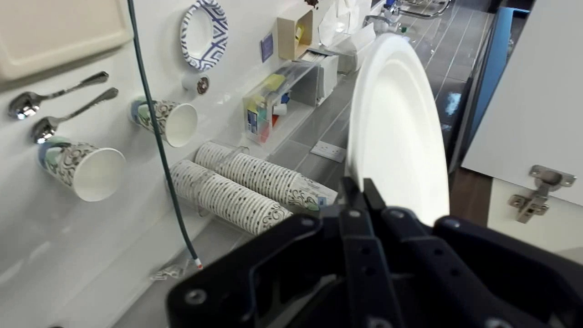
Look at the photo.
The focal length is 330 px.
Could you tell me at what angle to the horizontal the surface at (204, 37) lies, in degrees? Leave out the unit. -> 1
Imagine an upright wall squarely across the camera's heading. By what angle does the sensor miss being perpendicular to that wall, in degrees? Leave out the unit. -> 71
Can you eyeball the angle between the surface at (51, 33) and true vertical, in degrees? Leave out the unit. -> 89
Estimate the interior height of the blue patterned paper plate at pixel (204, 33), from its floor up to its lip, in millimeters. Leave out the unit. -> 23
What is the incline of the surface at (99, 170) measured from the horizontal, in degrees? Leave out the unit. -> 4
